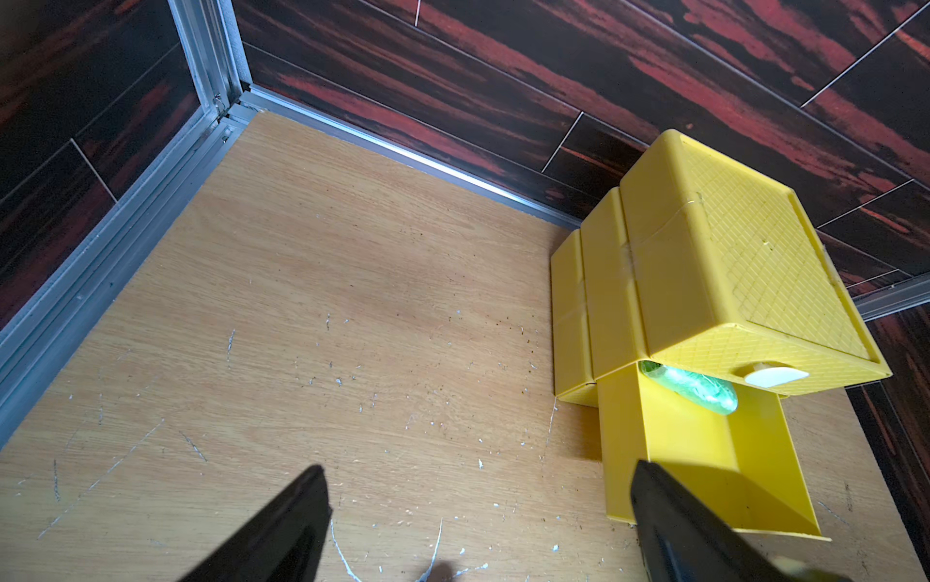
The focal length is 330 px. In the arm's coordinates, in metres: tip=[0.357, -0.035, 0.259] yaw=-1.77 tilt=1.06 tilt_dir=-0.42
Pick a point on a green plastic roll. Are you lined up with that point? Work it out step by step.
Green plastic roll: at (712, 393)
Spot straight below the gripper: (374, 498)
Gap right in the picture ≈ 0.318 m
Gap up in the picture ≈ 0.090 m
Picture right, in the arm's axes = (cos(yaw), sin(yaw)) = (cos(-1.77), sin(-1.77)) = (-0.198, -0.980)
Picture up, in the arm's axes = (-sin(yaw), cos(yaw)) = (0.980, -0.198)
Move = gap right * picture right + gap up * picture up = 0.318 * (-0.198, -0.980) + 0.090 * (0.980, -0.198) = (0.025, -0.329) m
Target = tip + move = (0.357, -0.035) + (0.025, -0.329) = (0.382, -0.364) m
Length of the move = sqrt(0.025^2 + (-0.329)^2) = 0.330 m
Lined up (within 0.02 m)? 0.330 >= 0.02, so no
